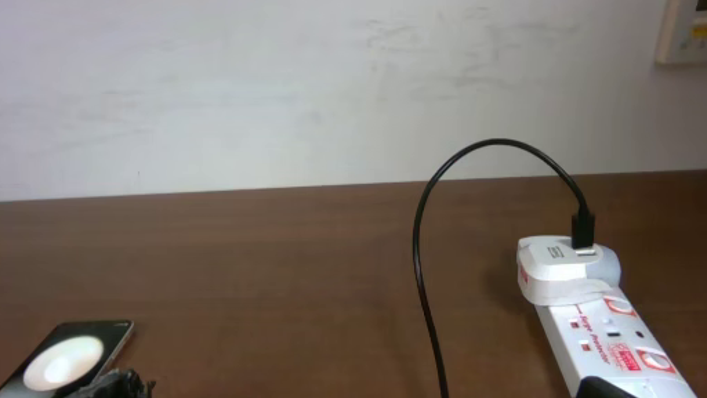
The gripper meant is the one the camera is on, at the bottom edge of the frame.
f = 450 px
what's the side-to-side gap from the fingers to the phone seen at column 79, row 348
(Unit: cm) left by 23.1
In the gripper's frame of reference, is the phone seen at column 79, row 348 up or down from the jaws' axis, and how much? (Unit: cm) down by 16.6
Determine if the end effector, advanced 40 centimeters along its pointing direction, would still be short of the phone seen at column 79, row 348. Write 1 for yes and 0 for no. 0
